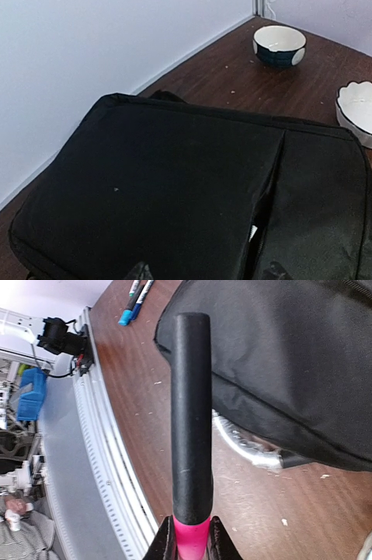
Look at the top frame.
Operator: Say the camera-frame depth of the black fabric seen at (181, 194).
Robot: I'd estimate 24.3 cm.
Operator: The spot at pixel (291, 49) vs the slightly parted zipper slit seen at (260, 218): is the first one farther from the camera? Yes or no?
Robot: Yes
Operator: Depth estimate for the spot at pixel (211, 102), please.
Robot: It's about 48.6 cm away.
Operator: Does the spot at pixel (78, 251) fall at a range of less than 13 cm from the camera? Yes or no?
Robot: No
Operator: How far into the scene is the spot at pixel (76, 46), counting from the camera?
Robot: 42.5 cm, roughly.
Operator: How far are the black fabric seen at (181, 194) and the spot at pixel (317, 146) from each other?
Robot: It comes to 16.5 cm.
